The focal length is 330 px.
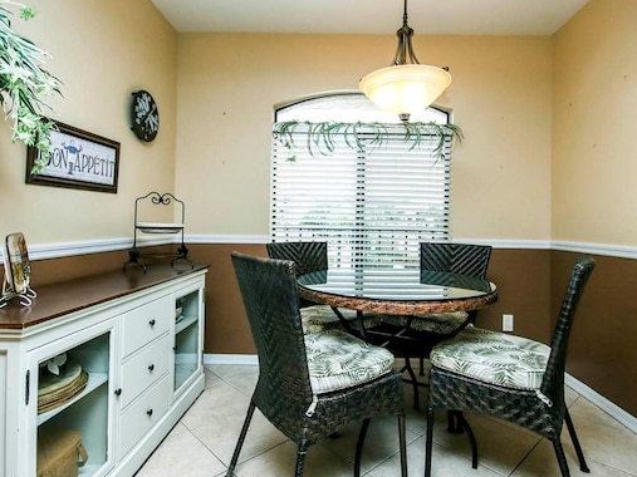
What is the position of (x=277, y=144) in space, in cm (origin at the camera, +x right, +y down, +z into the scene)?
(-34, -80, 279)

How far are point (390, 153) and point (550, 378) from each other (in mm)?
1979

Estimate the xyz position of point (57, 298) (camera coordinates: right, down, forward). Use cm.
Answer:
(-99, 23, 130)

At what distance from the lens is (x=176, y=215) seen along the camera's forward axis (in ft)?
9.22

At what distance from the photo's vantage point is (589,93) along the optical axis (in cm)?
218

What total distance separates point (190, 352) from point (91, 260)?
0.83 m

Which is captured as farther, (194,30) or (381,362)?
(194,30)

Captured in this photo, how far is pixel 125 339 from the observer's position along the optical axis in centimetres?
146

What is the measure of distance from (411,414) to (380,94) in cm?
189

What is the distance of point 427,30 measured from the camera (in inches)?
103

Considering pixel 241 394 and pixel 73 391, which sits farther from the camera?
pixel 241 394

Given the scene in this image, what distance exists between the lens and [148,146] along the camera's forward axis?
2.41 meters

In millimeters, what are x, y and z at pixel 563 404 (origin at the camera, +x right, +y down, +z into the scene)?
(1005, 679, 1310)

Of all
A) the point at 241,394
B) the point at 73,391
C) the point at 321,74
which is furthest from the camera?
the point at 321,74

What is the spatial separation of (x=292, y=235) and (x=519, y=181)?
195cm

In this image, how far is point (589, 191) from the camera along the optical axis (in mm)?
2188

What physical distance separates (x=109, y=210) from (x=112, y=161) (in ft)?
0.97

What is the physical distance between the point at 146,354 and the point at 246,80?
86.8 inches

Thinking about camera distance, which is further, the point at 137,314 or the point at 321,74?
the point at 321,74

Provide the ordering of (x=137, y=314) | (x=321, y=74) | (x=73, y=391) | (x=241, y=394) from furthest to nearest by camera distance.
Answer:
1. (x=321, y=74)
2. (x=241, y=394)
3. (x=137, y=314)
4. (x=73, y=391)

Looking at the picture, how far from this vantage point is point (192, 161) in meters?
2.79

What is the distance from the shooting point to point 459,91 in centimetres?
266

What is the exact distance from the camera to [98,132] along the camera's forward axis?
75.2 inches
